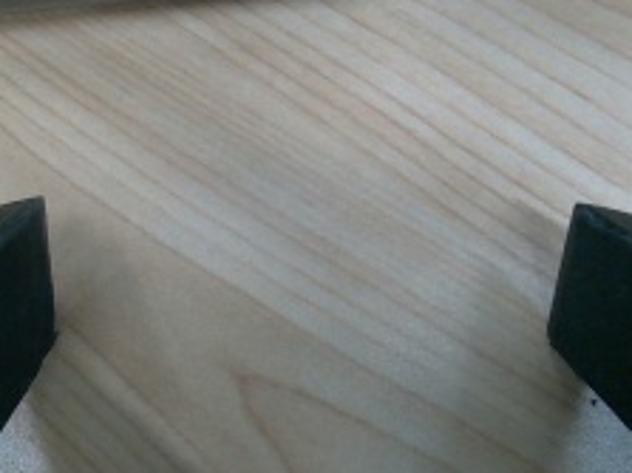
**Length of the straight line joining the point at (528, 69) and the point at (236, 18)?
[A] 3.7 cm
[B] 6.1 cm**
[B]

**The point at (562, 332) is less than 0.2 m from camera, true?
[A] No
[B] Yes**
[B]

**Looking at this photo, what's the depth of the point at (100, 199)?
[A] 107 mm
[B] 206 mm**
[A]

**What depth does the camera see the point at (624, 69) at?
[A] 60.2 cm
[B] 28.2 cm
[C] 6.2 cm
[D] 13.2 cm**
[D]

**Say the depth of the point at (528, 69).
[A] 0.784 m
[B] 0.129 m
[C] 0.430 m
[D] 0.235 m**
[B]

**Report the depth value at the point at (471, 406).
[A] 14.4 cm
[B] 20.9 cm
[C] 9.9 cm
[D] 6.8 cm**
[C]

